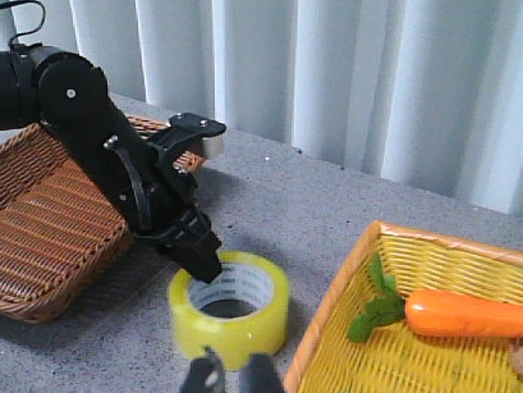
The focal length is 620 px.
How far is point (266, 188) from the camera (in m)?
0.793
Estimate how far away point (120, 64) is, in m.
1.007
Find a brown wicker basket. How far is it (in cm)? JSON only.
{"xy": [12, 233], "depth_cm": 70.9}
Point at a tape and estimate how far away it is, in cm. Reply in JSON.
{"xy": [251, 288], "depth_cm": 60.8}
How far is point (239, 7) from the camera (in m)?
0.812
